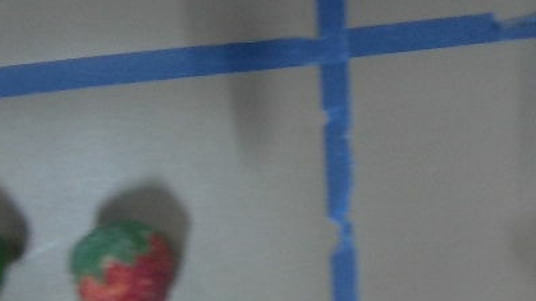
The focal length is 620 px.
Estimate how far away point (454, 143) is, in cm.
21.5
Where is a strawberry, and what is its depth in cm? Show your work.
Position in the image: (122, 265)
Edges: (74, 279), (174, 263)
Span in the image = √((174 − 74)² + (279 − 263)²) = 101 px
Physical span ≈ 3.1 cm
Depth = focal length × physical span / span in the image = 620 × 3.1 / 101 = 19.0 cm
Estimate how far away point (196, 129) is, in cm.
20.7
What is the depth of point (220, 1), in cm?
19.6
